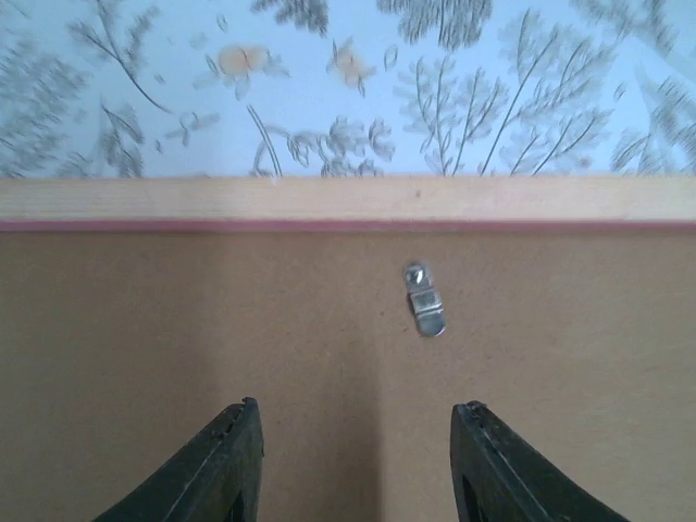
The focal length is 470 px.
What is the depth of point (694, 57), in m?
0.172
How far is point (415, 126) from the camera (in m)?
0.170
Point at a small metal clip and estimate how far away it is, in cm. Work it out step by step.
Location: (425, 299)
Endpoints: (413, 262), (436, 335)
Size in pixels = sqrt((436 - 413)^2 + (335 - 262)^2) = 77 px
Physical size ≈ 2.5 cm
Depth = focal length * physical size / size in pixels = 470 * 2.5 / 77 = 15.3 cm
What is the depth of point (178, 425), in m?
0.142
